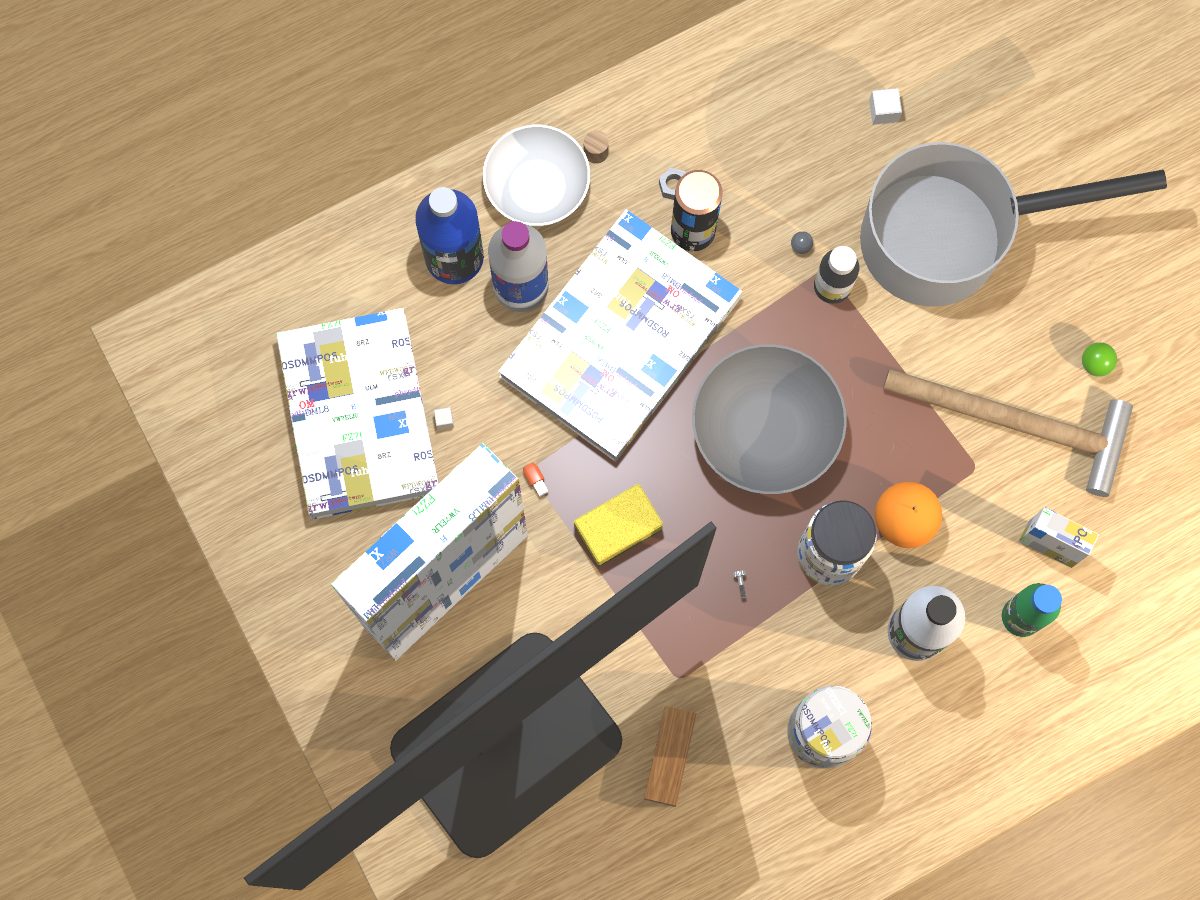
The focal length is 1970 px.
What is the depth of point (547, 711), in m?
2.192
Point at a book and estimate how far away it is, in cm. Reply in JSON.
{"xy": [620, 335], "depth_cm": 227.4}
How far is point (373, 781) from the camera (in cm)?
172.4
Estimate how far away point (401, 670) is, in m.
2.212
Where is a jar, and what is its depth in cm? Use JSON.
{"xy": [836, 542], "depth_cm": 211.2}
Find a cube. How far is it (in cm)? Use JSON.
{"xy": [443, 418], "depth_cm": 226.0}
